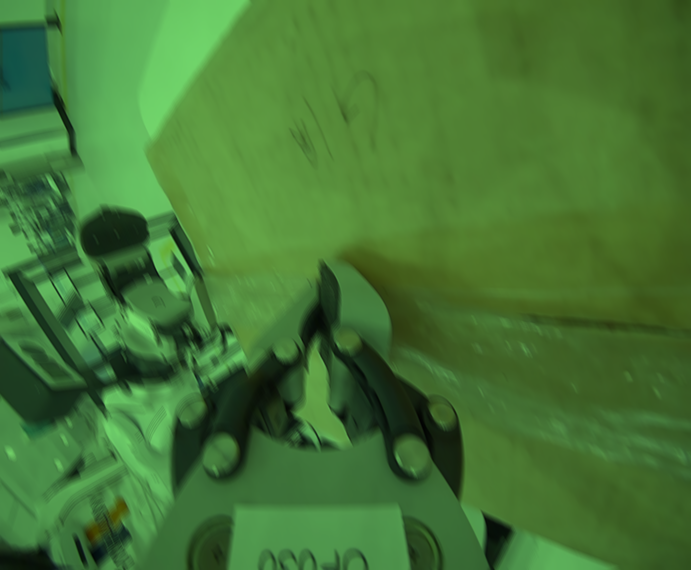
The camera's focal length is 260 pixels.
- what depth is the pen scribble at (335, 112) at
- Roughly 3.0 in
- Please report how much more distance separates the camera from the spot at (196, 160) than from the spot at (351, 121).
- Roughly 2.3 in
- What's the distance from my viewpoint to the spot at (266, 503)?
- Roughly 2.1 in
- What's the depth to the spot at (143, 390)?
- Roughly 10.1 in
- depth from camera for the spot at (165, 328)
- Roughly 8.7 in
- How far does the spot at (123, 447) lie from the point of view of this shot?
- Roughly 11.1 in
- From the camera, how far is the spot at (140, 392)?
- Roughly 10.1 in
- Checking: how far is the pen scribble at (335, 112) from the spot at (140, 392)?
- Roughly 12.4 in
